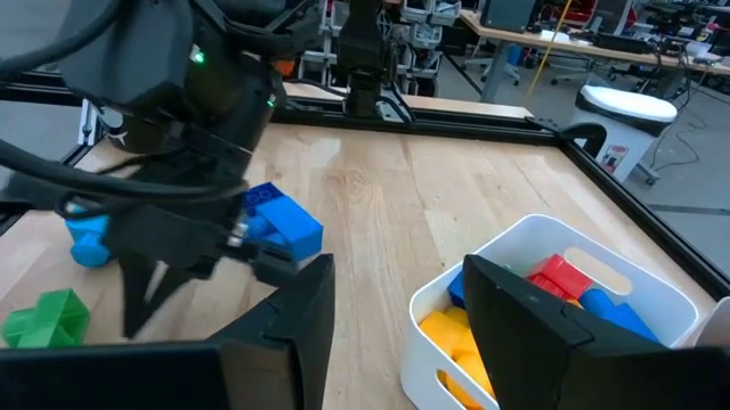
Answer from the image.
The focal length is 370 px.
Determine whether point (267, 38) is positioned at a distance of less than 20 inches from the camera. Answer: yes
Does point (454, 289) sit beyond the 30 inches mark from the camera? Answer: no
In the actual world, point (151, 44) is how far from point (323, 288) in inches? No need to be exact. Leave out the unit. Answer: 6
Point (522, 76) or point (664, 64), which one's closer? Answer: point (664, 64)
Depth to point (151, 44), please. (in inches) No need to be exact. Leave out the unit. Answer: 7
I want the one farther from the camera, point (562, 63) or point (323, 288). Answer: point (562, 63)
